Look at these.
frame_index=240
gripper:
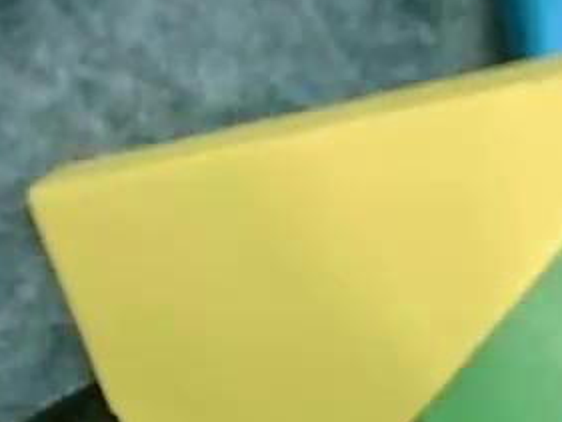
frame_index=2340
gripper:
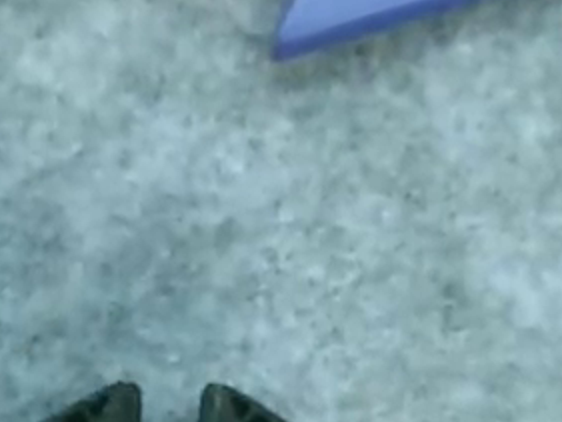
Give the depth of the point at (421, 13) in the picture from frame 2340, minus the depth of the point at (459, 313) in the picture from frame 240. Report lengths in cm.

2.8

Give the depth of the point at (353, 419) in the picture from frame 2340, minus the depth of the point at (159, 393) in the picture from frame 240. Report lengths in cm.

2.3

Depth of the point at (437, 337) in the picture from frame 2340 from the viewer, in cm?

12.3

